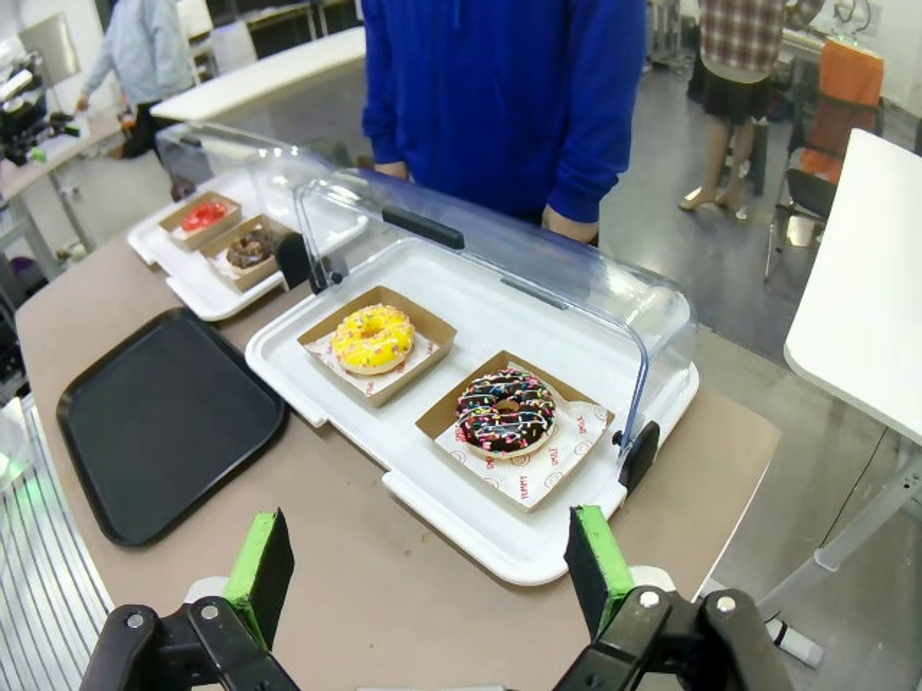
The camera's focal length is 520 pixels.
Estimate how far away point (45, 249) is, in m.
1.442
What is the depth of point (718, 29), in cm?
173.1
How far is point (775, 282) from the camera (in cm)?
201.2
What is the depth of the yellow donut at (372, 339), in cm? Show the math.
Real size ≈ 9.1 cm
Opposite edges: (338, 358), (410, 322)
Size in pixels = √((410 - 338)² + (358 - 322)²) = 80 px
Depth = focal length × real size / size in pixels = 520 × 9.1 / 80 = 59.1 cm
